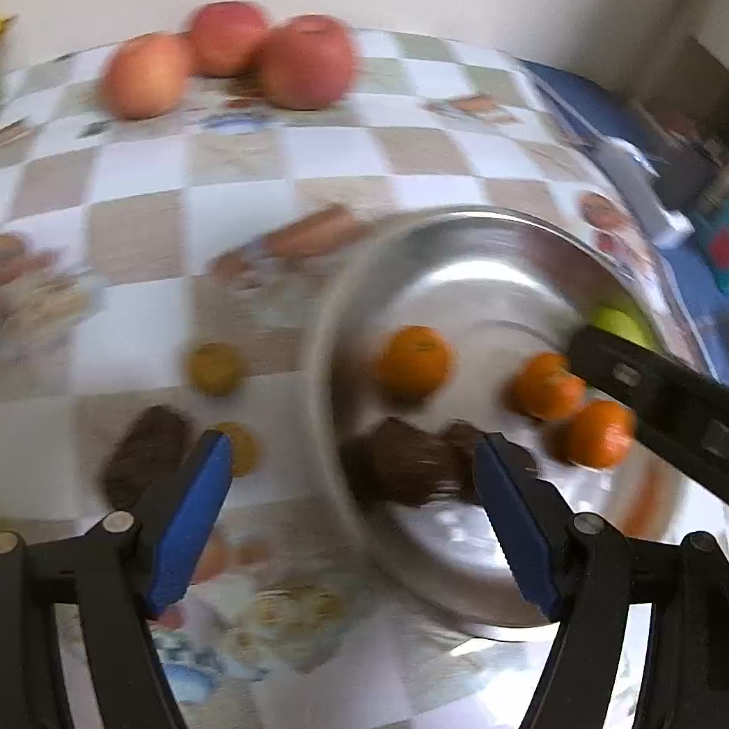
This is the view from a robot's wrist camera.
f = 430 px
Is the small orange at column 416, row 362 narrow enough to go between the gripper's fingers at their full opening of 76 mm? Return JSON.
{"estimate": true}
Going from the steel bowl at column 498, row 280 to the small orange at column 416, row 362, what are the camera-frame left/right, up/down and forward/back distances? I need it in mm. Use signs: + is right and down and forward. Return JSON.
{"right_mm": -62, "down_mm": 44, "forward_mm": -62}
